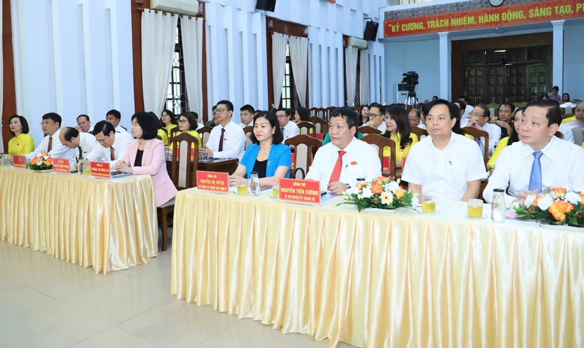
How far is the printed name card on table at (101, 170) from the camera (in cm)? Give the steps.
Opposite edges: (90, 170), (110, 170)
Real size ≈ 14.0 cm
Size in the image = 110 - 90 = 20 px
Focal length ≈ 470 px
Depth = focal length * real size / size in the image = 470 * 14.0 / 20 = 329.0 cm
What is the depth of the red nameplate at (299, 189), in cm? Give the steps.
Opposite edges: (279, 189), (320, 192)
Real size ≈ 19.6 cm
Size in the image = sqrt((320 - 279)^2 + (192 - 189)^2) = 41 px
Depth = focal length * real size / size in the image = 470 * 19.6 / 41 = 224.7 cm
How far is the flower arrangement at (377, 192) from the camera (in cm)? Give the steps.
Opposite edges: (337, 204), (417, 200)
Real size ≈ 33.0 cm
Size in the image = sqrt((417 - 337)^2 + (204 - 200)^2) = 80 px
Depth = focal length * real size / size in the image = 470 * 33.0 / 80 = 193.9 cm
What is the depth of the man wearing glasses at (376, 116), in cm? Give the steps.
Opposite edges: (381, 104), (374, 128)
Real size ≈ 26.3 cm
Size in the image = sqrt((381 - 374)^2 + (128 - 104)^2) = 25 px
Depth = focal length * real size / size in the image = 470 * 26.3 / 25 = 494.4 cm
